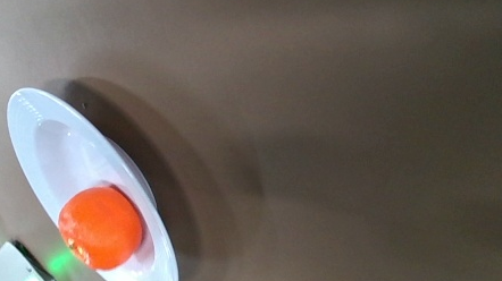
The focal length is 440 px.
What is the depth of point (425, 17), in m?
0.15
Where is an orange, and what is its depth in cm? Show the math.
Position in the image: (99, 228)
Edge pixels: (76, 195), (129, 259)
Apparent size = sqrt((129 - 76)^2 + (259 - 195)^2) = 83 px
Actual size ≈ 7.0 cm
Distance from the camera = focal length * actual size / apparent size = 440 * 7.0 / 83 = 37.1 cm
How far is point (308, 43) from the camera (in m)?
0.19
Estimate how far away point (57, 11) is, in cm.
31.3
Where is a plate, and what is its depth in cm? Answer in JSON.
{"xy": [44, 138], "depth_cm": 40.2}
